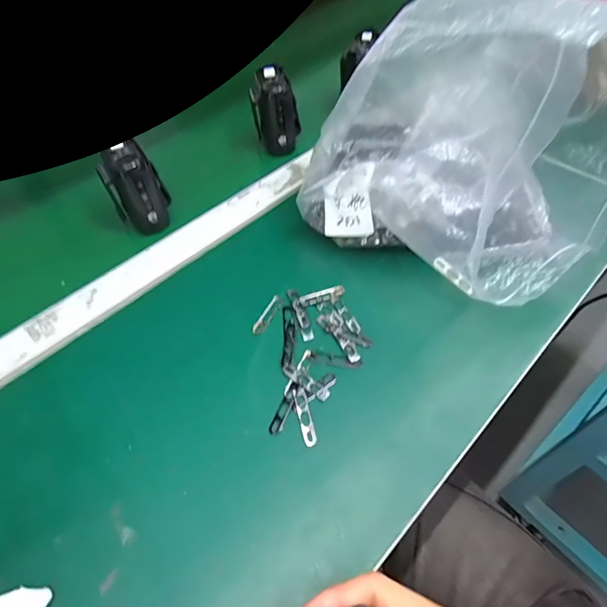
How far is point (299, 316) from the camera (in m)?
0.375
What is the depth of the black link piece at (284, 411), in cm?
32.4
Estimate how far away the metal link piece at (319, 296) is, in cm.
39.0
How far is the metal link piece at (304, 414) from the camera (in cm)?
31.9
